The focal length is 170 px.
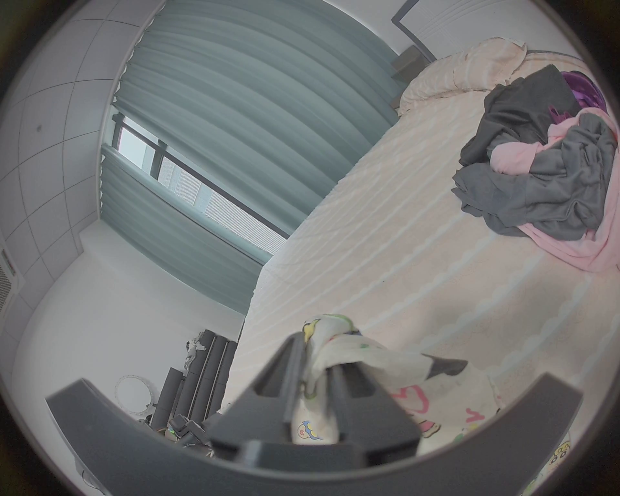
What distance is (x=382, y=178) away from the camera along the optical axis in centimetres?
54.3

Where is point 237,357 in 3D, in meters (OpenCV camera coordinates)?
(-0.372, 0.570, 0.731)

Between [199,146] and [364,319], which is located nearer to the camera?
[364,319]

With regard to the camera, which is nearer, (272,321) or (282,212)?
(272,321)

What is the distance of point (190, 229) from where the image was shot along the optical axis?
1557mm

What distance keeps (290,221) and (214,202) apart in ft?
2.601

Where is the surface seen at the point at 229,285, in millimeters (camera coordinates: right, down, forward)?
(-1054, 492, 2039)

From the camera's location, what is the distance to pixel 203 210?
1.524 metres

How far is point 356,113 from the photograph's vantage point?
972mm

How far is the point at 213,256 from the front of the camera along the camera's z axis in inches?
69.08

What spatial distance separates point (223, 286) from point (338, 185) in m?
1.947

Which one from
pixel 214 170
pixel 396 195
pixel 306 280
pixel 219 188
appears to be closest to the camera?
pixel 396 195

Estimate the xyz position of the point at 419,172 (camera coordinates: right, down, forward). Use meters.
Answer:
(0.304, -0.208, 0.386)

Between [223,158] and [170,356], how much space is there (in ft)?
7.900

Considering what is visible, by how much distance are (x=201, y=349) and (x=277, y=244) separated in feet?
5.389

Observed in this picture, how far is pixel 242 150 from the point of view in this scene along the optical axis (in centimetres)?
113.9

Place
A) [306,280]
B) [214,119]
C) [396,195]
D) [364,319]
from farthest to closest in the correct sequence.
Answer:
[214,119] > [306,280] > [396,195] > [364,319]

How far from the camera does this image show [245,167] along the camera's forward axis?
1219 mm

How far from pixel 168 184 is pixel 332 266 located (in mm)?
1929

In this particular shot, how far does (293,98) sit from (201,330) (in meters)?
2.762

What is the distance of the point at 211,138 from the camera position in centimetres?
106.9

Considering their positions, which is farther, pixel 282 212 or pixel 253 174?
pixel 282 212

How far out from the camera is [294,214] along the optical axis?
1446mm
